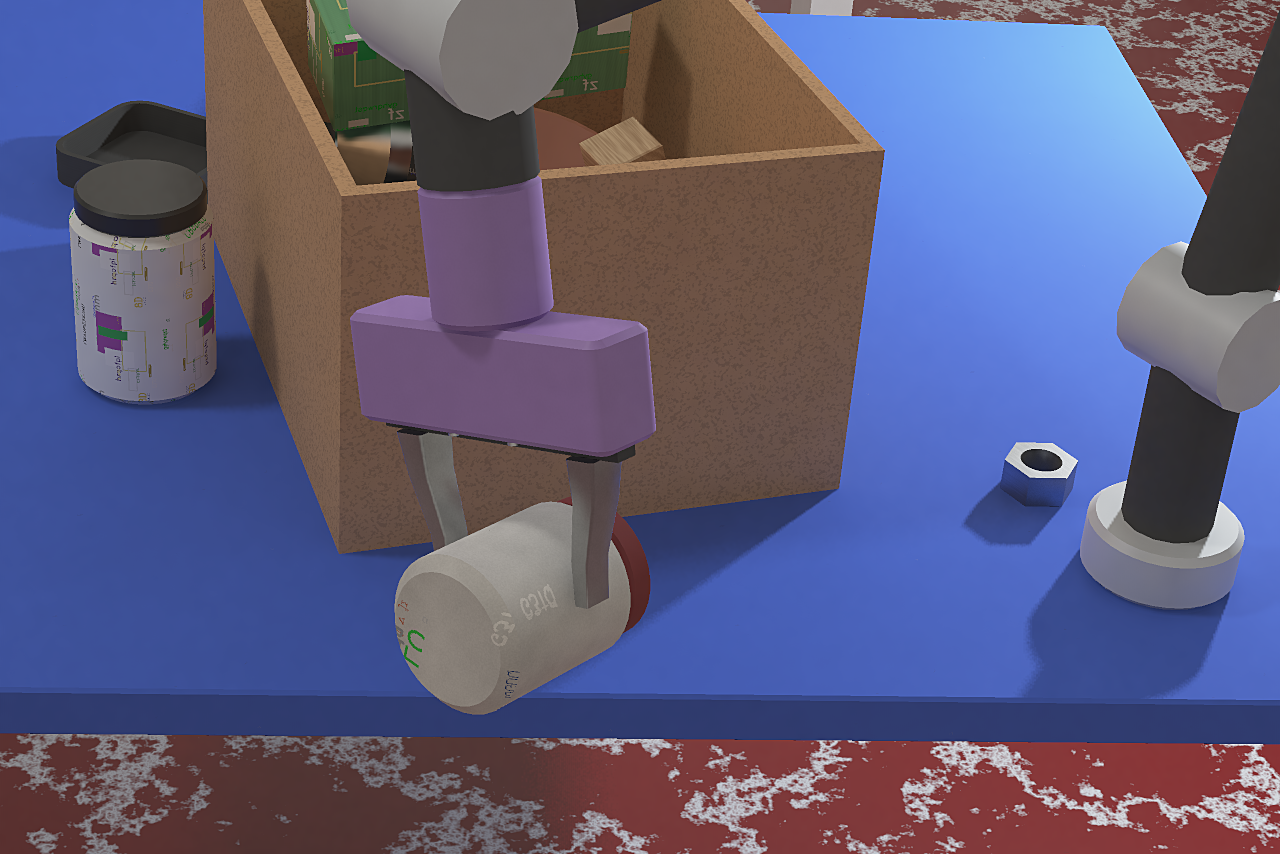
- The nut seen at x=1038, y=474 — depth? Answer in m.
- approx. 1.43 metres
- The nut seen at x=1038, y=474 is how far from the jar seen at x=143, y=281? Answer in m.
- approx. 0.53 metres
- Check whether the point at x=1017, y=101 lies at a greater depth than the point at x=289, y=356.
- yes
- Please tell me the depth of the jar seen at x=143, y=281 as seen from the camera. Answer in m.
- approx. 1.41 metres
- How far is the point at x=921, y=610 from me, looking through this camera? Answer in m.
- approx. 1.34 metres
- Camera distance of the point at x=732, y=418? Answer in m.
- approx. 1.38 metres
